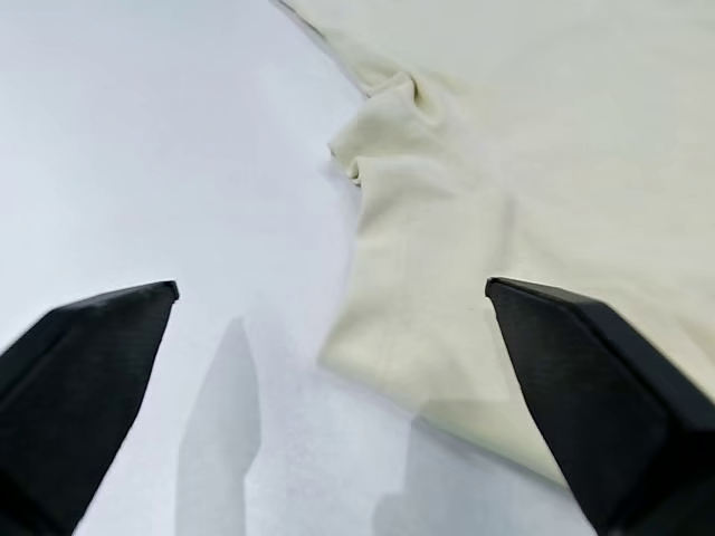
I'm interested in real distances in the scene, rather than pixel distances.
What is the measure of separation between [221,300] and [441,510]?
0.363ft

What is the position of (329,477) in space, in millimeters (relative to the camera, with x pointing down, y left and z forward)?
(63, 9, 111)

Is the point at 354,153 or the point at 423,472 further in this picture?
the point at 354,153

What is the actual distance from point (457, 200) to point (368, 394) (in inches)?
3.65

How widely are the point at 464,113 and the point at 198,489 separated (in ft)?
0.702

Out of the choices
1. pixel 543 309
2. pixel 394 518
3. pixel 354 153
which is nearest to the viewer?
pixel 543 309

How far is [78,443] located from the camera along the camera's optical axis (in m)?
0.063

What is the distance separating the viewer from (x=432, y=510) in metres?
0.107

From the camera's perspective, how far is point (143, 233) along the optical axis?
155 millimetres

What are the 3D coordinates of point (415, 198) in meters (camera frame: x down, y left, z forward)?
(-0.039, -0.026, 0.149)

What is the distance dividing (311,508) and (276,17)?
1.038ft

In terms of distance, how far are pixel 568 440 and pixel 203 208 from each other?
0.164 metres

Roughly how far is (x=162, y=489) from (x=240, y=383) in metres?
0.039

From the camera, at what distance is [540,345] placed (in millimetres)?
75

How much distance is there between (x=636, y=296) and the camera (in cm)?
13.2

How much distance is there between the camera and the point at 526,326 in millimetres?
81

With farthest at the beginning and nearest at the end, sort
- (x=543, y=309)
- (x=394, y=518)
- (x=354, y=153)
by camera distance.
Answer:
(x=354, y=153), (x=394, y=518), (x=543, y=309)

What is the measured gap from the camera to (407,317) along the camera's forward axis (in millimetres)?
126

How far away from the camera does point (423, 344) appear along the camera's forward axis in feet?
0.398

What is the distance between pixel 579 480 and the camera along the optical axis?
0.063m

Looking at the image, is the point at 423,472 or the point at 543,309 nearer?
the point at 543,309

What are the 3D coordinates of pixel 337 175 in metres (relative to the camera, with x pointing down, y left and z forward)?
(-0.057, 0.010, 0.175)

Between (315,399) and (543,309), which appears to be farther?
(315,399)
